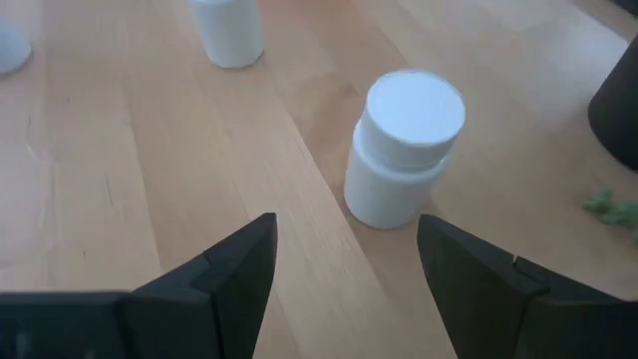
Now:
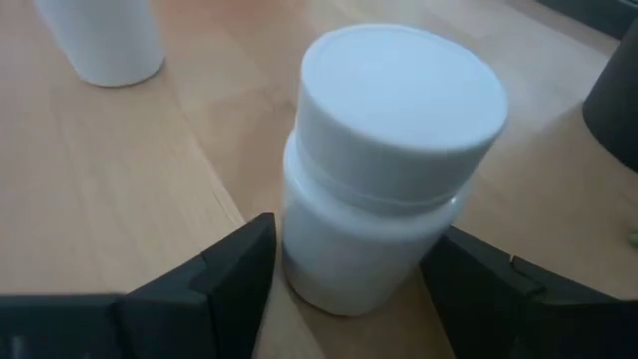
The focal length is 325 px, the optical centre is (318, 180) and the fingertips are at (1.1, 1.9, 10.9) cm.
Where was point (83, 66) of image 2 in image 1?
[213, 53]
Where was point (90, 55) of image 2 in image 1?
[220, 48]
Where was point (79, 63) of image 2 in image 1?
[211, 51]
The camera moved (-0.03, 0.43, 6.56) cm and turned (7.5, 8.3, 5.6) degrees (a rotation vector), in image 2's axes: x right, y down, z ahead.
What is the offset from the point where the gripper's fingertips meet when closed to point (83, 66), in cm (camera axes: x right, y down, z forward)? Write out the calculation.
Match in image 1: (213, 53)
Lens distortion: small
With the camera's turn undone = (213, 53) rotated by (-7.5, -8.3, -5.6) degrees = (153, 107)
Shift in x = 153 − 83 = 70 px
Pixels from centre = 153 − 318 = -165 px
Depth = (focal length × move right − pixels from centre × move ahead) ÷ shift = (325 × (-0.03) − (-165) × 6.56) ÷ 70 = (-9.75 − (-1082.4)) ÷ 70 = 1072.65 ÷ 70 = 15.3 cm
Right of the camera ≈ -11.2 cm
Down from the camera ≈ -5.5 cm
Offset = (right, down, depth) − fingertips = (-11.2, -5.5, 15.3) − (1.1, 1.9, 10.9) = (-12.3, -7.4, 4.4) cm
Would closing now pinch that exact spot? no
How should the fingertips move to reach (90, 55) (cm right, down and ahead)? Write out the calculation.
Match in image 1: (220, 48)
Lens distortion: small
With the camera's turn undone = (220, 48) rotated by (-7.5, -8.3, -5.6) degrees = (161, 102)
Shift in x = 161 − 90 = 71 px
Pixels from centre = 161 − 318 = -157 px
Depth = (focal length × move right − pixels from centre × move ahead) ÷ shift = (325 × (-0.03) − (-157) × 6.56) ÷ 71 = (-9.75 − (-1029.92)) ÷ 71 = 1020.17 ÷ 71 = 14.4 cm
Right of the camera = (x − centre x) × depth ÷ focal length = (90 − 318) × 14.4 ÷ 325 = -10.1 cm
Down from the camera = (y − centre y) × depth ÷ focal length = (55 − 180) × 14.4 ÷ 325 = -5.5 cm
Offset = (right, down, depth) − fingertips = (-10.1, -5.5, 14.4) − (1.1, 1.9, 10.9) = (-11.2, -7.4, 3.5) cm
Would closing now pinch that exact spot? no
